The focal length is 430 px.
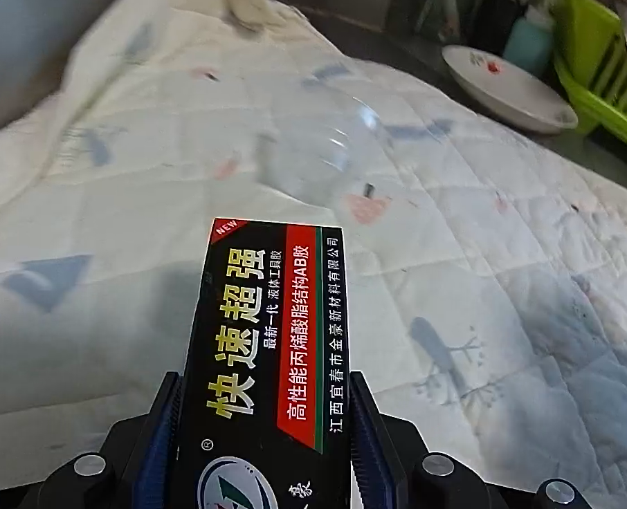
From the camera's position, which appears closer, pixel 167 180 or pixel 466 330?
pixel 466 330

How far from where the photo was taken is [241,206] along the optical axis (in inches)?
9.60

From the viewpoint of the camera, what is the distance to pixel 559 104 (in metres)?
0.46

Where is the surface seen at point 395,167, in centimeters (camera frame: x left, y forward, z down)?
(-5.9, 29.8, -6.2)

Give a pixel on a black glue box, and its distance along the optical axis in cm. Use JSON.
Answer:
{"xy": [261, 382], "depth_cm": 10.8}

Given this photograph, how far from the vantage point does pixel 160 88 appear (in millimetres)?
322

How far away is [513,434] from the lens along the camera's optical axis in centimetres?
17.8

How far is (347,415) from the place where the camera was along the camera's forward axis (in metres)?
0.11

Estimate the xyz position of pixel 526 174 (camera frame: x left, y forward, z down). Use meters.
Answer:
(-0.188, 0.338, -0.071)

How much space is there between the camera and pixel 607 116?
0.43 metres

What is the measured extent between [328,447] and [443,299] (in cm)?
14.5

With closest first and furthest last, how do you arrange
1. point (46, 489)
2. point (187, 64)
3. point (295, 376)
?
point (46, 489)
point (295, 376)
point (187, 64)

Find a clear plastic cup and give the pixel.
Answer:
[320, 153]

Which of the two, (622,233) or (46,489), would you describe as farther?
(622,233)

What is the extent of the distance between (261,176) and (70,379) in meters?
0.17

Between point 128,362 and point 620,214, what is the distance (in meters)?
0.43

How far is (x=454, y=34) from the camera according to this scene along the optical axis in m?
0.60

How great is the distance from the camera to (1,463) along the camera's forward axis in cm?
12.2
